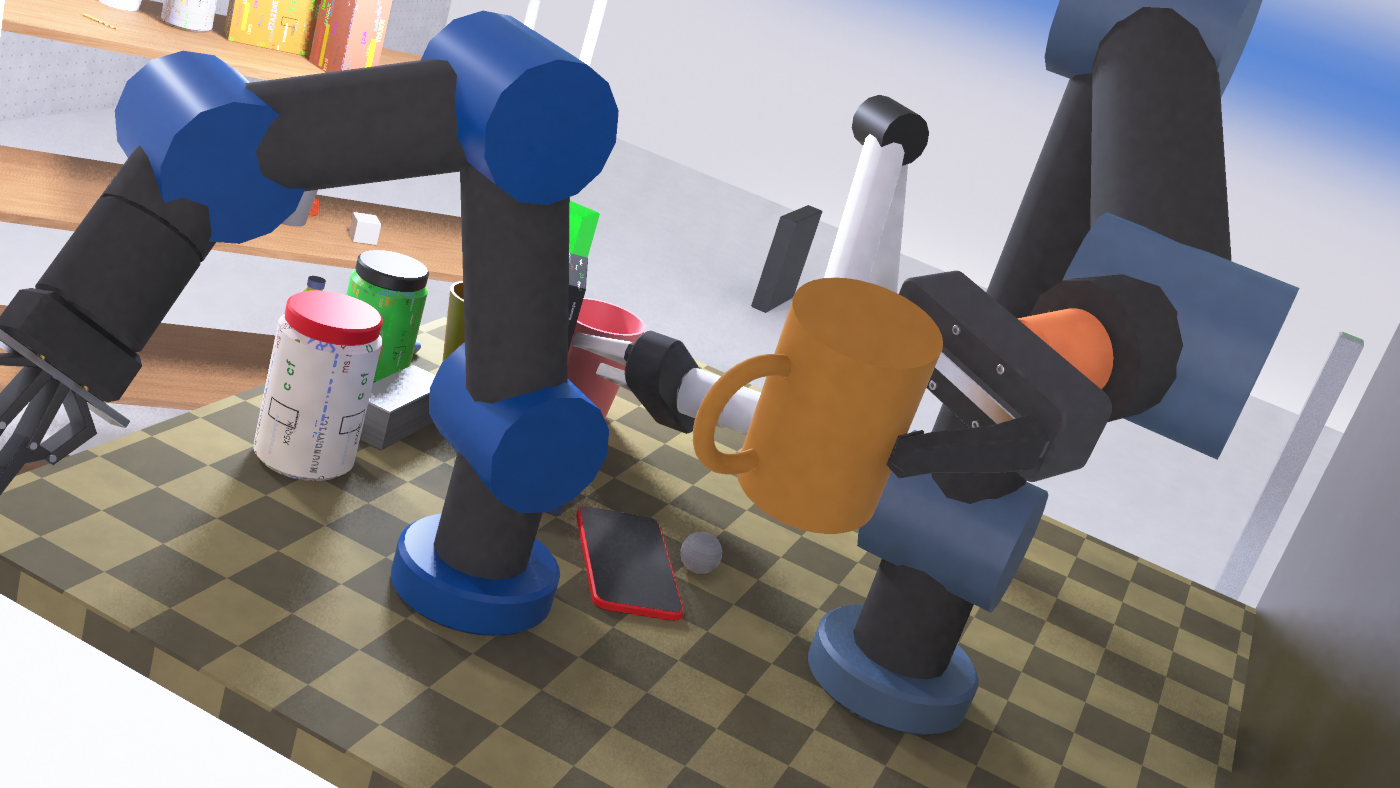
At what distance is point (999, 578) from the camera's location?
3.641 ft

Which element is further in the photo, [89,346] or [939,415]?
[939,415]

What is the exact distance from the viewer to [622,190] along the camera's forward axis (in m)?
5.493

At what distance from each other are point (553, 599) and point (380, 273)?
41.0 centimetres

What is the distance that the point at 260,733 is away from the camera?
0.983m

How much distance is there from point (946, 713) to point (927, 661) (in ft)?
0.138

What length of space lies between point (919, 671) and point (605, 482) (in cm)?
37.4

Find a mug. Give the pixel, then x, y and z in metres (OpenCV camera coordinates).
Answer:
(826, 404), at (0.056, 0.005, 0.671)

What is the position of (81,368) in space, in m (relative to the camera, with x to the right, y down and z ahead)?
(-0.382, -0.016, 0.932)

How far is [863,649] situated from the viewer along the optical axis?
3.914 ft

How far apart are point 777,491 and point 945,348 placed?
13.0 cm

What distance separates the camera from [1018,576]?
4.893ft

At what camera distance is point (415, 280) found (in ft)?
4.676

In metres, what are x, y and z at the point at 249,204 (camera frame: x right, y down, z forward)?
(-0.292, -0.123, 0.980)

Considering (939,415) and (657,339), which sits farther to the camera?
(657,339)

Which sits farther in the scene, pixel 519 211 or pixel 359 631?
pixel 359 631

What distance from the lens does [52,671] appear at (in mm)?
2208

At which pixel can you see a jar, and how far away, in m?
(318, 385), 1.212 m

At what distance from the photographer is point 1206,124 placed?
91.5 centimetres
